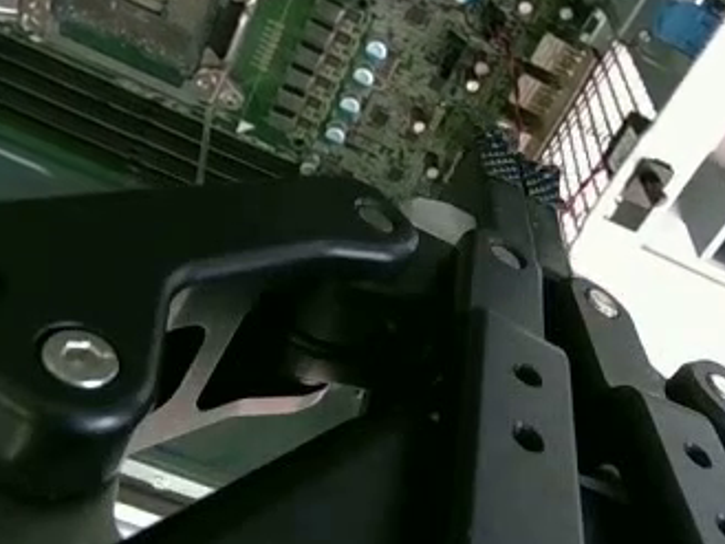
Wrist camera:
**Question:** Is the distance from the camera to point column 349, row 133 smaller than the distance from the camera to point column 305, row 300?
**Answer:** no

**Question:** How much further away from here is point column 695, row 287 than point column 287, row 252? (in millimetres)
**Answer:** 319

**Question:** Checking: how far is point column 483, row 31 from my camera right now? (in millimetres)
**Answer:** 338

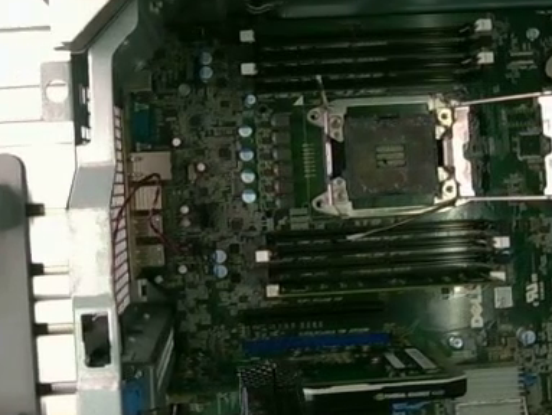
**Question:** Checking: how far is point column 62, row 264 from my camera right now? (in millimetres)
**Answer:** 374

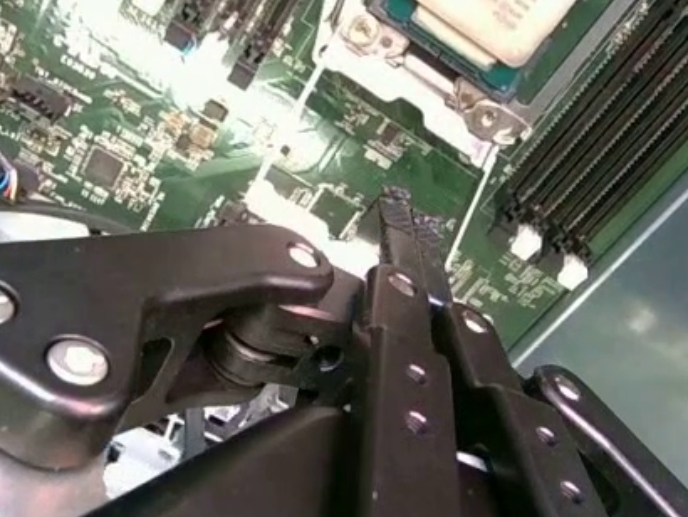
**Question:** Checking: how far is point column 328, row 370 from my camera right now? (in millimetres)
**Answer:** 115

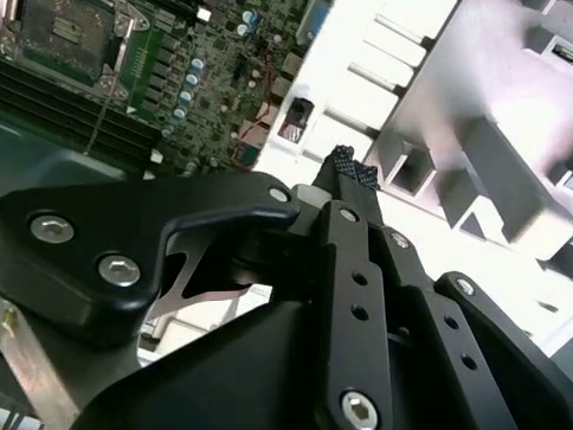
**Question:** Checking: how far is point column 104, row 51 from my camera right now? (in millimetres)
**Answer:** 337

